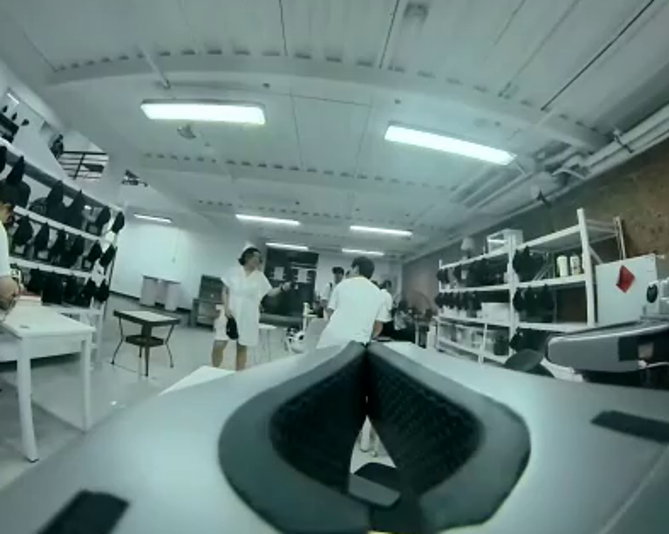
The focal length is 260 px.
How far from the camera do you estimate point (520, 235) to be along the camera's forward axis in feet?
8.837

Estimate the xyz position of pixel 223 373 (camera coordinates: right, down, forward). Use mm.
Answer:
(-595, 584, 1335)

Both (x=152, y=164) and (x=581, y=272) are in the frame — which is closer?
(x=581, y=272)

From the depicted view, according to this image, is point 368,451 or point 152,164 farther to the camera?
point 152,164

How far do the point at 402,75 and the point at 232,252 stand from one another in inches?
165.21

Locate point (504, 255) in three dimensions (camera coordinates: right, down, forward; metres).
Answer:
(2.104, -0.081, 2.812)

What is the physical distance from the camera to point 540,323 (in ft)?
6.907

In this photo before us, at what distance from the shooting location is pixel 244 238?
15.721ft

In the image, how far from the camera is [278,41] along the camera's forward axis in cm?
141.7

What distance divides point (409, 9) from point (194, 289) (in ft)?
16.926

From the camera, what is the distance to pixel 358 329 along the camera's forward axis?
7.180ft

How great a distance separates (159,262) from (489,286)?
561.0cm

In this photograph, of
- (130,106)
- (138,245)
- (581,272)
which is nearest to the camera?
(581,272)

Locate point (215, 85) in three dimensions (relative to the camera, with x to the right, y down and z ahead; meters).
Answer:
(-1.116, -1.580, 1.865)

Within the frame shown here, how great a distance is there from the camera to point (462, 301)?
11.790ft

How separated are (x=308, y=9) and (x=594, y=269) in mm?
2906

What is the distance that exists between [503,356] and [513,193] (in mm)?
2027

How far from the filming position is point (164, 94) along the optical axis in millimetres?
1986

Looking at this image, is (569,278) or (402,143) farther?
(402,143)

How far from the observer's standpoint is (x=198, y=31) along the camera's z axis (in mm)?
1311

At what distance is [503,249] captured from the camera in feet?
8.978

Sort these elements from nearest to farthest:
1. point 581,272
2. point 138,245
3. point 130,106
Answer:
point 581,272 → point 130,106 → point 138,245

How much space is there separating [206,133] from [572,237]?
13.661ft
